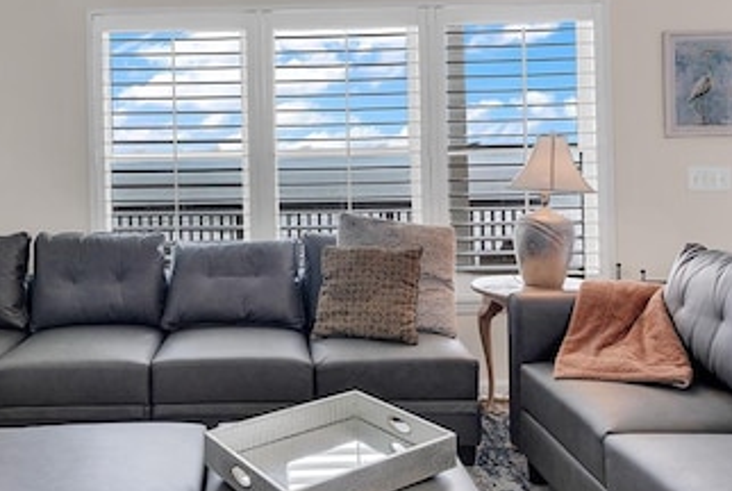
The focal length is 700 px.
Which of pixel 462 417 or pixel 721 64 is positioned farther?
pixel 721 64

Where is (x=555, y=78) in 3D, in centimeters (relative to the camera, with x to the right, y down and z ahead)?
(98, -91, 388)

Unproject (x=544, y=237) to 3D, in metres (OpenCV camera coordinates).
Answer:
(0.78, -0.05, 3.39)

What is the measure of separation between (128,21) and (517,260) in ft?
7.78

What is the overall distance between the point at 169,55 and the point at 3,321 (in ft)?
5.34

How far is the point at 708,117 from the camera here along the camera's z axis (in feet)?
13.1

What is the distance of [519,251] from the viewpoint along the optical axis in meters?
3.45

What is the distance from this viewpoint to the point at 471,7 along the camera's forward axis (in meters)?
3.78

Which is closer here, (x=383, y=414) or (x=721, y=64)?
(x=383, y=414)

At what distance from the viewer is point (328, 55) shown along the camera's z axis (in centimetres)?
372

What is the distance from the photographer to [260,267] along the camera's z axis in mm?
3282

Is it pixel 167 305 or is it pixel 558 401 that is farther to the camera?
pixel 167 305

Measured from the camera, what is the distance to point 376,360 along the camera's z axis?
2865 mm

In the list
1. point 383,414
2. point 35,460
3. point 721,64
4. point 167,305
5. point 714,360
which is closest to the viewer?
point 35,460

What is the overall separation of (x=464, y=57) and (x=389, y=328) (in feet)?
5.29

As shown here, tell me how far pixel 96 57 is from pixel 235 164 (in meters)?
0.97

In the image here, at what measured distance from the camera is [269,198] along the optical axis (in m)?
3.78

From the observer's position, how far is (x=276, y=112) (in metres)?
3.72

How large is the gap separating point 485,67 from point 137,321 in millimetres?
2242

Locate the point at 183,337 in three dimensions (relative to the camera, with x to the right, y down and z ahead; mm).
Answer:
(-812, 402, 3029)

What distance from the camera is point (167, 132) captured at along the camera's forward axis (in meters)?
3.64

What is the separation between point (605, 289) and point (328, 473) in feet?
4.77

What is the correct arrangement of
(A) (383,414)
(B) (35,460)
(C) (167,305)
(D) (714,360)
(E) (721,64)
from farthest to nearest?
(E) (721,64) → (C) (167,305) → (D) (714,360) → (A) (383,414) → (B) (35,460)
